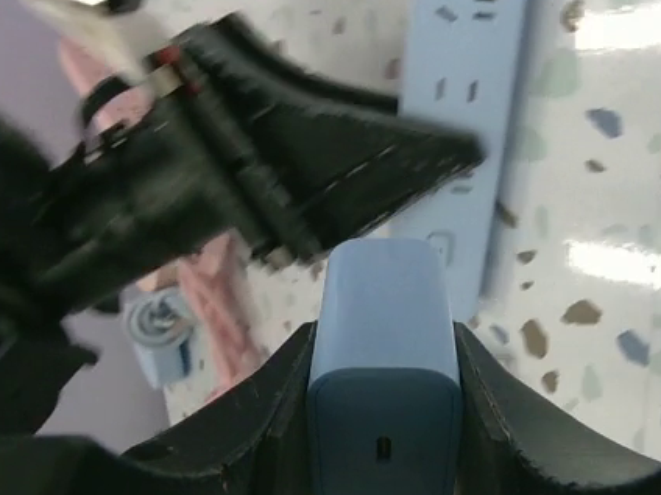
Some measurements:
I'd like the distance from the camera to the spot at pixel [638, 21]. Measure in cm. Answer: 20.9 centimetres
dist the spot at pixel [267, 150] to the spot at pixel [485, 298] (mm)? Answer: 133 millimetres
